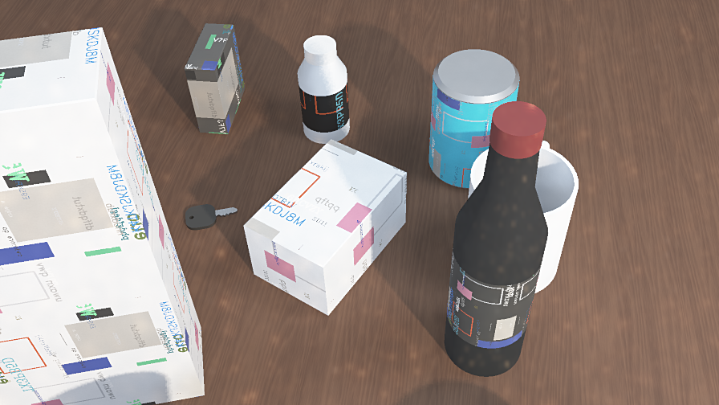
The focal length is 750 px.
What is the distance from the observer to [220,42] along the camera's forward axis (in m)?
0.738

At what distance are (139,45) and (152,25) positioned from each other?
0.041 meters

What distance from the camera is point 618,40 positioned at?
857 mm

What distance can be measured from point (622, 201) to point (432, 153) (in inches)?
7.01

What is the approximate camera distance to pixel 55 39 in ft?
1.288

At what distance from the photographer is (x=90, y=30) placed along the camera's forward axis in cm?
39.7

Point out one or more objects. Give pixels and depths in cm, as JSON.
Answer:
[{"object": "bottle", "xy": [323, 91], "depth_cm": 70.5}, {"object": "box", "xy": [215, 78], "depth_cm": 71.5}]

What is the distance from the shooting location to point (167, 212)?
697 mm

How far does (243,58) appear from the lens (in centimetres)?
85.6

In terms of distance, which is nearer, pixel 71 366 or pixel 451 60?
pixel 71 366

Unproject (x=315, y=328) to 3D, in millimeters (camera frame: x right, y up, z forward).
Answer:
(-35, -101, 606)

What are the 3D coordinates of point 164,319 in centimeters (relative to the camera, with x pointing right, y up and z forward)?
(-12.7, -7.6, 49.1)

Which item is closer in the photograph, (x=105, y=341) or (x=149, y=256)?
(x=149, y=256)

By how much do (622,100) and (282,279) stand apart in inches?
16.22

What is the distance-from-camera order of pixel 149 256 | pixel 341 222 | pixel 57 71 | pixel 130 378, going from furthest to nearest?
pixel 341 222, pixel 130 378, pixel 149 256, pixel 57 71

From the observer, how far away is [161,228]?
49.0 centimetres

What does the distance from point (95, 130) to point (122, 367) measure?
0.703 feet

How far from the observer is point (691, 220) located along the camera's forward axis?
0.671m
